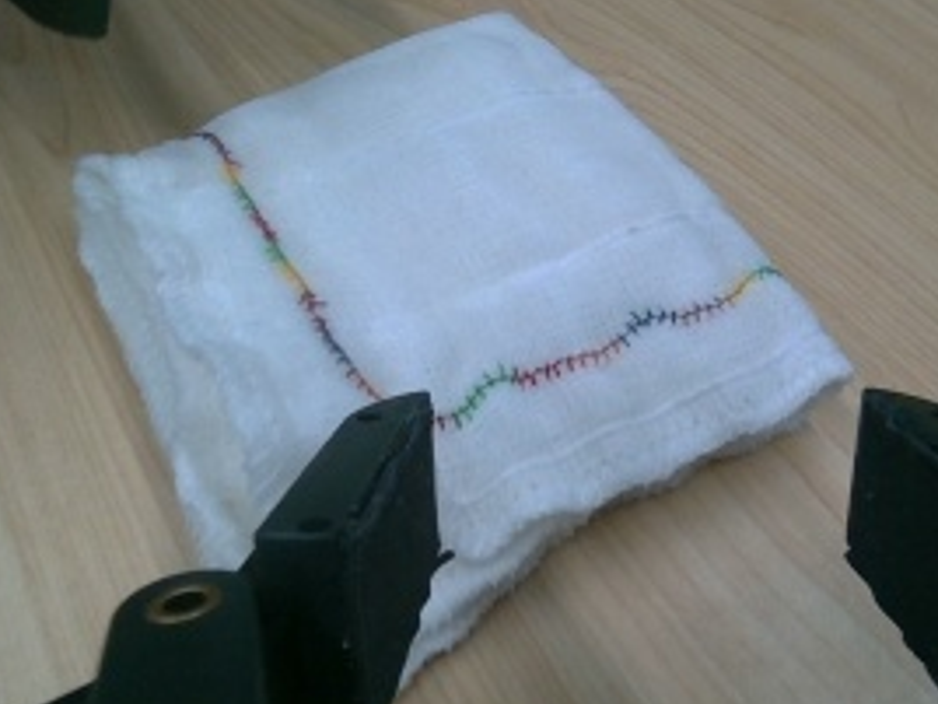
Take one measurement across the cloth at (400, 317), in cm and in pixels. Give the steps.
Real span ≈ 13.2 cm
Edges: (176, 468), (662, 143)
Span in the image = √((662 - 176)² + (468 - 143)²) = 585 px
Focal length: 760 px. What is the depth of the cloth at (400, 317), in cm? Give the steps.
Depth = focal length × real span / span in the image = 760 × 13.2 / 585 = 17.1 cm
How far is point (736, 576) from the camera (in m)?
0.158
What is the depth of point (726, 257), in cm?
16.9
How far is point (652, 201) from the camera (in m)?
0.174
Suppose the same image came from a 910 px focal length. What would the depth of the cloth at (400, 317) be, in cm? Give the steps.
Depth = focal length × real span / span in the image = 910 × 13.2 / 585 = 20.5 cm
